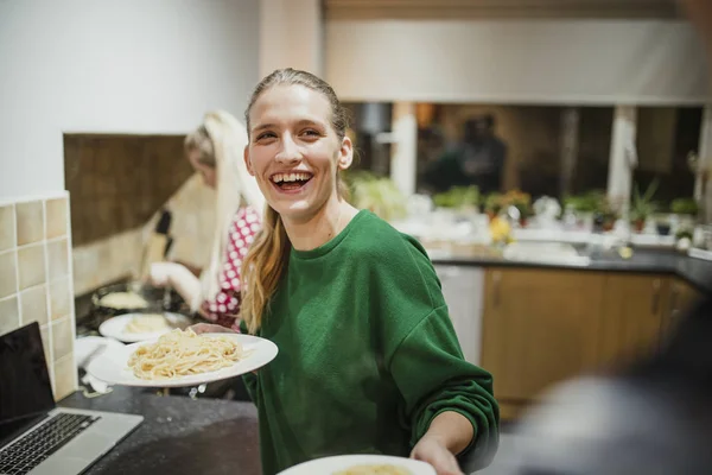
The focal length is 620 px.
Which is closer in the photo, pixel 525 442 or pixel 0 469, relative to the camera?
pixel 0 469

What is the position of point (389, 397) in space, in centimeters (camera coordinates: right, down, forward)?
(4, 19, 73)

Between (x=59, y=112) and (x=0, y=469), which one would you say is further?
(x=59, y=112)

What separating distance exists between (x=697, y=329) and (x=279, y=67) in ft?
1.66

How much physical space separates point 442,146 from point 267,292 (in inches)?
102

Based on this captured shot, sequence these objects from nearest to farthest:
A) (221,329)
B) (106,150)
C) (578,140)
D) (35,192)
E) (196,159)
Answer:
1. (221,329)
2. (35,192)
3. (196,159)
4. (106,150)
5. (578,140)

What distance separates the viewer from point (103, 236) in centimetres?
173

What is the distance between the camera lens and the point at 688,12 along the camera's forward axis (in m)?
0.59

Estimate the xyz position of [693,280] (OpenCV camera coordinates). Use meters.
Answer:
(1.17, 0.15, 2.15)

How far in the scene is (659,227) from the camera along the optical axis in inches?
113

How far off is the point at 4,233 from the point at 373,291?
0.61m

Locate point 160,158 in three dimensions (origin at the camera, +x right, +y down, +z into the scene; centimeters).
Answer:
(-56, -23, 177)

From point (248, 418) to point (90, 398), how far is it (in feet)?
0.96

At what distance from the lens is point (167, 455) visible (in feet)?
3.02

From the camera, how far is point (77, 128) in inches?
42.1

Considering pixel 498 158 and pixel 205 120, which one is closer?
pixel 205 120

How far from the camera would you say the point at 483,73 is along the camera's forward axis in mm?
2967

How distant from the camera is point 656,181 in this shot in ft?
9.93

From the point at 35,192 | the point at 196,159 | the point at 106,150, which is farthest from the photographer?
the point at 106,150

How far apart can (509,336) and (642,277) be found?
1.89 ft

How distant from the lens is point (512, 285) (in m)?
2.56

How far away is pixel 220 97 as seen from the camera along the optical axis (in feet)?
3.48

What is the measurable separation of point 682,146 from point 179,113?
103 inches
